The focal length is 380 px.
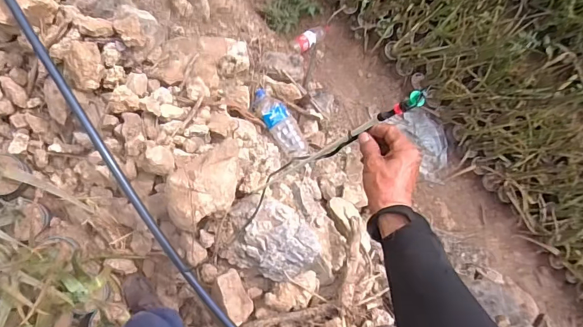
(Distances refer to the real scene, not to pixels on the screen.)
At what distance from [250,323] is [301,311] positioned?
162 mm

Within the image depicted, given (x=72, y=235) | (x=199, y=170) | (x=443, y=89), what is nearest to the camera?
(x=199, y=170)

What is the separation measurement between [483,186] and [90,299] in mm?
2365

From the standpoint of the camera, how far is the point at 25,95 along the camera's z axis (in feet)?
3.61

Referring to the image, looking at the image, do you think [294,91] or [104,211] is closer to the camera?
[104,211]

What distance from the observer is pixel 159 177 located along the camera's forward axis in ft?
3.49

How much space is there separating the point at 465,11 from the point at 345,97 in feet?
2.86

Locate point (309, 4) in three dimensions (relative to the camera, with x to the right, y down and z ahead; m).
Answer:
(0.097, -0.953, 2.376)

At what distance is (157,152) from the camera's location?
0.99 meters

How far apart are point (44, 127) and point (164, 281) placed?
2.014 ft

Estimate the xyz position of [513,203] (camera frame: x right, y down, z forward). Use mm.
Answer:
(1399, 264, 2587)

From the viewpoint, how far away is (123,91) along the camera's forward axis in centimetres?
102.9

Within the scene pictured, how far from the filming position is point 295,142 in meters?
1.50

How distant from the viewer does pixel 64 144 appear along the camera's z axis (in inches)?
42.93

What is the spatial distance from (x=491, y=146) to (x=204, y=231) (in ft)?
6.85

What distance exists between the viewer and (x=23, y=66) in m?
1.09

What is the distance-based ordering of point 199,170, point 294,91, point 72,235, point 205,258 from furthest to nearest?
point 294,91 > point 72,235 > point 205,258 > point 199,170

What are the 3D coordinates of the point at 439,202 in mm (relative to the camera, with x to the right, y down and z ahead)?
(902, 245, 2468)

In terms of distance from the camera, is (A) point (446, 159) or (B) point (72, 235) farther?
(A) point (446, 159)

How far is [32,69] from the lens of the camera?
3.593ft

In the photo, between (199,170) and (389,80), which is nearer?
(199,170)

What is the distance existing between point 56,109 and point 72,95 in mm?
126

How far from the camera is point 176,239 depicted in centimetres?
109.2
